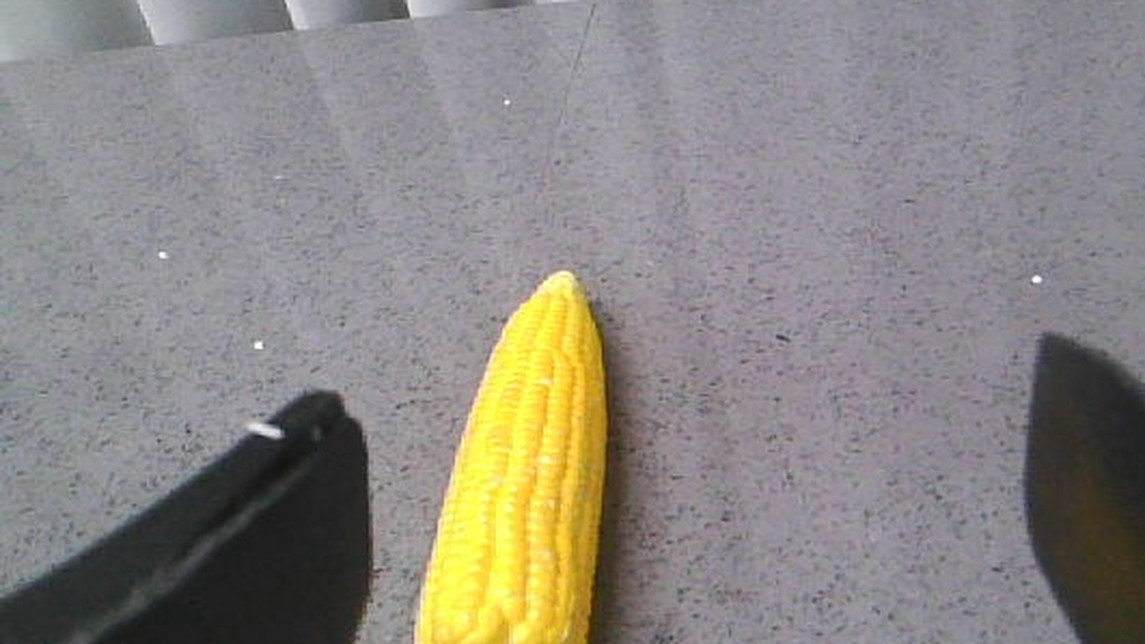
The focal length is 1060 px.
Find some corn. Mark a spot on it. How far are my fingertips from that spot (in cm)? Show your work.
Where the fingertips would meet: pixel (711, 460), depth ~ 11.7 cm
Corn: pixel (529, 496), depth ~ 31.7 cm
Forward = object depth - fingertip depth = 31.7 - 11.7 = 20.0 cm
Right of the fingertips ~ -4.9 cm
Down from the fingertips ~ 6.6 cm
Distance = sqrt(forward**2 + right**2 + down**2) = sqrt(20.0**2 + (-4.9)**2 + 6.6**2) = 21.6 cm
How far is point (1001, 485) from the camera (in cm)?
35.6
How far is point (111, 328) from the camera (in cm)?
49.7
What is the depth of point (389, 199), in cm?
56.0
